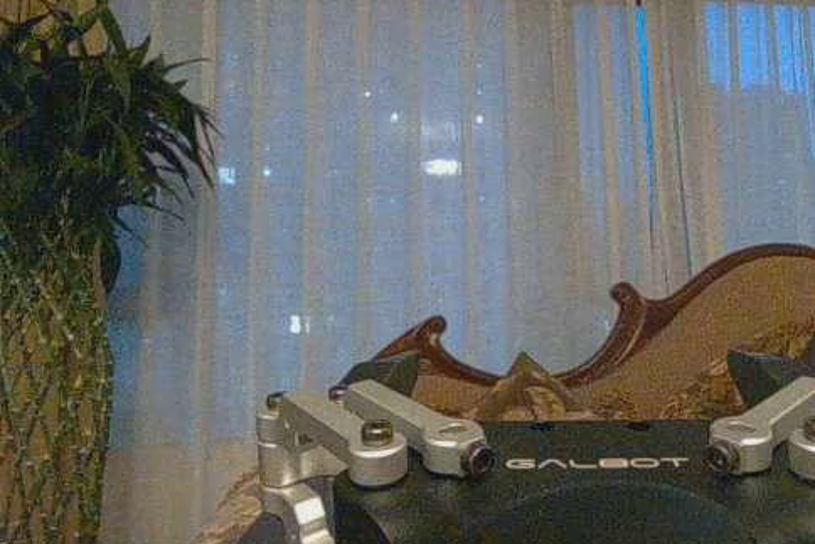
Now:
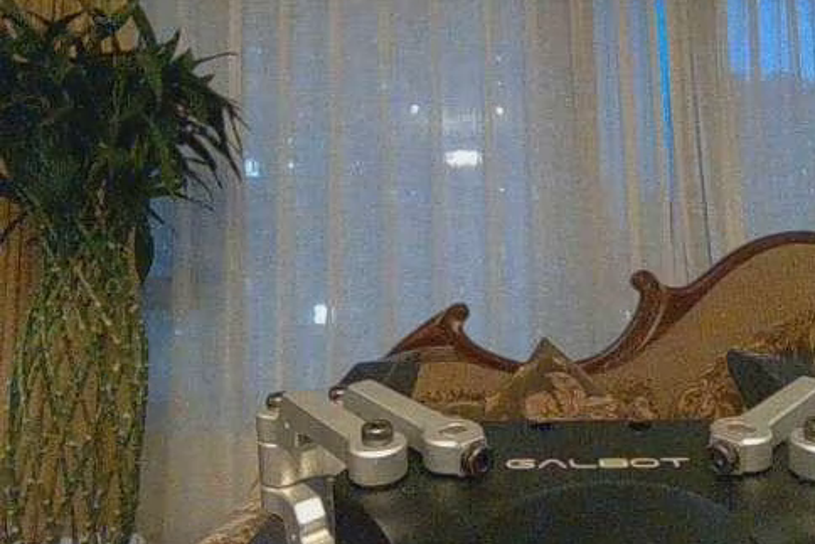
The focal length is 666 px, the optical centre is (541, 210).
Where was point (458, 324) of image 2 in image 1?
[435, 336]
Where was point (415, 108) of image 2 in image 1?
[394, 117]
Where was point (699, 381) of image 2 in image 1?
[679, 395]
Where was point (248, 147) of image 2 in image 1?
[221, 155]
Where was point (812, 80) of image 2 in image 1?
[791, 93]
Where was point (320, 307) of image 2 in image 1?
[294, 319]
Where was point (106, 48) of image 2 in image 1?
[73, 51]
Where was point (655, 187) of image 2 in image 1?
[635, 199]
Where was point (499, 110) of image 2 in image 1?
[479, 119]
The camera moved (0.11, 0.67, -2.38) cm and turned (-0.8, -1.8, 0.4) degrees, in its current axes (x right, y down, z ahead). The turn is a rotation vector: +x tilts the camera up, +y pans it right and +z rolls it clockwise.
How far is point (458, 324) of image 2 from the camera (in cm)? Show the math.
In image 1: (435, 336)
Lens distortion: small
Corrected for the turn = (435, 336) rotated by (0.8, 1.8, -0.4) degrees = (457, 327)
Shift in y = 327 - 324 = 3 px, too small to triangulate
Depth by eye ~ 194.8 cm
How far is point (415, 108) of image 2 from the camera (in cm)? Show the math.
In image 1: (394, 117)
Lens distortion: small
Corrected for the turn = (394, 117) rotated by (0.8, 1.8, -0.4) degrees = (415, 109)
Shift in y = 109 - 108 = 1 px, too small to triangulate
Depth by eye ~ 263.0 cm
